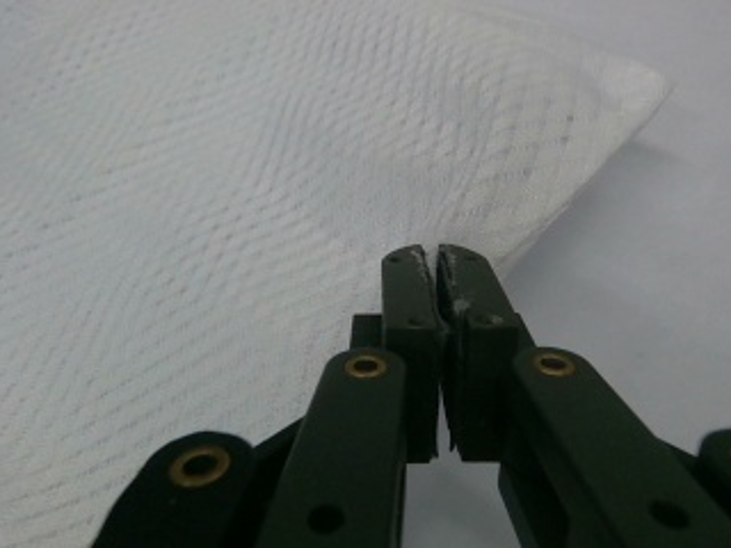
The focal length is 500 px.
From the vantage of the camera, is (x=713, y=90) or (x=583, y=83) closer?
(x=583, y=83)

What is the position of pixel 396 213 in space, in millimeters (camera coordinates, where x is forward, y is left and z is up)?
(120, -8, 15)

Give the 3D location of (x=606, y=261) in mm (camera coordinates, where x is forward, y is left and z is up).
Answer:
(129, -65, 3)

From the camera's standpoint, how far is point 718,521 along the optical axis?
44 mm

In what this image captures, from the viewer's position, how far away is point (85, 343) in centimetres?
12.3

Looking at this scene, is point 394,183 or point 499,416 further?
point 394,183

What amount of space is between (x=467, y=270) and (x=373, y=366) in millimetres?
27

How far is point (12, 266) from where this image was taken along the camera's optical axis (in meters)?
0.14

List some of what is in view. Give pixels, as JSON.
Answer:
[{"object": "mesh bag", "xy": [202, 195]}]

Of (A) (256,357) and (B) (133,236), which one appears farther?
(B) (133,236)

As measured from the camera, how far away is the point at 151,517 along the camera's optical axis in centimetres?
5.3

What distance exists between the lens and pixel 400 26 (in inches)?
6.20

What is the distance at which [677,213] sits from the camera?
0.13 metres

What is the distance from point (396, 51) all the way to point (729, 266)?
0.372 ft

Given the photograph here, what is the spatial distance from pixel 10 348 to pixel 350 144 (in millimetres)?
101

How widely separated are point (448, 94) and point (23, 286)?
0.13 meters

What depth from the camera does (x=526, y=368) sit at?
0.07 metres

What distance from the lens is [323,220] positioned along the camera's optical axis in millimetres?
127
